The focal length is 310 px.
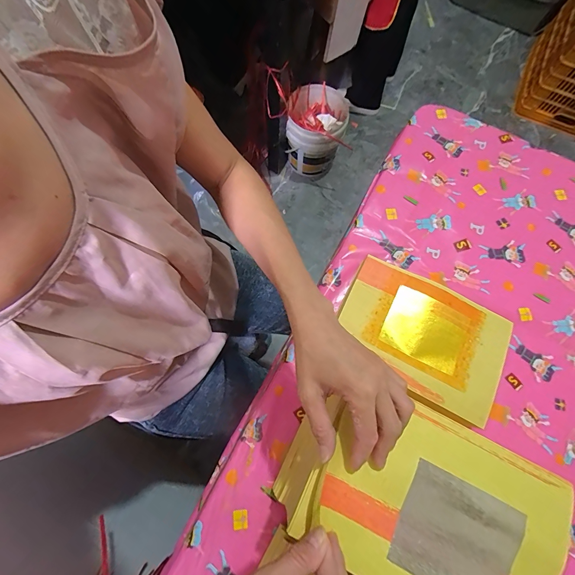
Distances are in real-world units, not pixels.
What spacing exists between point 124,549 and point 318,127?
4.588 ft

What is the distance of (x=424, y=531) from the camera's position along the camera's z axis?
0.917ft

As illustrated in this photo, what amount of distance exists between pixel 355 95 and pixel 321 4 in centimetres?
62.3

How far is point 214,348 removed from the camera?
20.84 inches

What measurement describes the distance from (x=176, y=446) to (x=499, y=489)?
1055 millimetres

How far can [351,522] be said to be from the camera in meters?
0.28

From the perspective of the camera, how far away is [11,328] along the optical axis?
7.63 inches

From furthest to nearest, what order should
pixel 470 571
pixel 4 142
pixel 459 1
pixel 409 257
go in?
pixel 459 1 → pixel 409 257 → pixel 470 571 → pixel 4 142

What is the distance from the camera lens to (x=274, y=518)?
391 mm

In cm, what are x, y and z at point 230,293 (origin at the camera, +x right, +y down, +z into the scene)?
(-10.0, 1.1, 55.3)

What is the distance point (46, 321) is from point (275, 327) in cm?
49.4

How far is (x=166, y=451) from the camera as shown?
1.05 meters

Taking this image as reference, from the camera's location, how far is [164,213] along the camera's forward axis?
28.0 centimetres

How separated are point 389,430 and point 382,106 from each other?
5.499 ft

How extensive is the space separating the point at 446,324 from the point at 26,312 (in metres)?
0.46

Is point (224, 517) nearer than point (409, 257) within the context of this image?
Yes

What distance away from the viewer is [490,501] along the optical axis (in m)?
0.29

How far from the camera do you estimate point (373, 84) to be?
154.5cm

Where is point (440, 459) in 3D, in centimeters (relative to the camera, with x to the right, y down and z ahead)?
(14.5, 16.3, 29.5)

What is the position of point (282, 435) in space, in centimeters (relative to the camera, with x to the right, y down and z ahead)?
(-0.7, 19.9, 42.0)

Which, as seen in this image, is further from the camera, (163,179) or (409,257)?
(409,257)

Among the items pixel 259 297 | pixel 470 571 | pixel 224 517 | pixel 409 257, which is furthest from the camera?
pixel 259 297

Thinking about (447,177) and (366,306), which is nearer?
(366,306)
